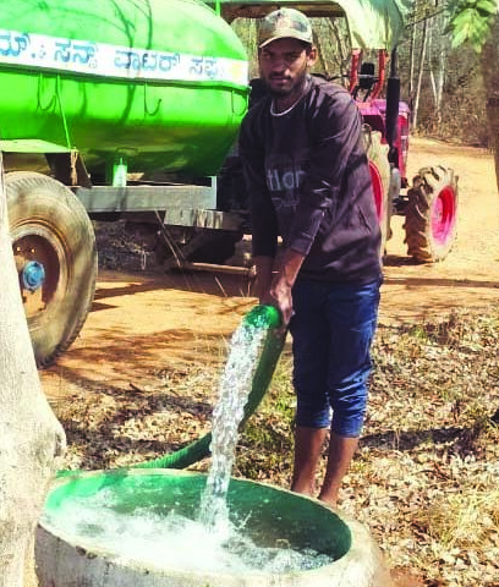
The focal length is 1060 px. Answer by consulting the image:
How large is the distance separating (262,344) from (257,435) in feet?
4.40

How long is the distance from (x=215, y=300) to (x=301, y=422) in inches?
202

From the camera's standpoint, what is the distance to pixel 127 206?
25.2ft

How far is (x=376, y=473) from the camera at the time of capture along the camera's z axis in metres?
4.78

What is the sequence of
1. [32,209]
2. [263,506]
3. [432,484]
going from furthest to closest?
[32,209], [432,484], [263,506]

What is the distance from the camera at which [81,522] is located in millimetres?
3473

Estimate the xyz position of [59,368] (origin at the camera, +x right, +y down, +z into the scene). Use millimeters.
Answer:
(-1203, 476, 6664)

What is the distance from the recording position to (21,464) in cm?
269

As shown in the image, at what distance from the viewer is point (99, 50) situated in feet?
23.1

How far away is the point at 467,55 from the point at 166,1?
22.5 metres

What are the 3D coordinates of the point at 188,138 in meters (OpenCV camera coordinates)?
(-0.47, -1.20, 8.21)

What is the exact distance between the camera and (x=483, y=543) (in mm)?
4086

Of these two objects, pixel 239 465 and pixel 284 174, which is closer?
pixel 284 174

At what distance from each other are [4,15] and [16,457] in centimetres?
439

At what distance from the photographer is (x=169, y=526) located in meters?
3.59

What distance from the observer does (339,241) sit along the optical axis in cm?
381

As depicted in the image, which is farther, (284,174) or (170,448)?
(170,448)

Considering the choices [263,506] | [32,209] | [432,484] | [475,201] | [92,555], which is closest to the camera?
[92,555]

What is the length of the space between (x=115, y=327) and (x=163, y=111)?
164cm

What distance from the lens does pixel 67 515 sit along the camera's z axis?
348 centimetres

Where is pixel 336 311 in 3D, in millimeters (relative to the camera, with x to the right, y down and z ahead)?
(321, 65, 3892)

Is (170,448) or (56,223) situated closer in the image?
(170,448)

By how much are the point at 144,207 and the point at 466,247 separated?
6117 mm
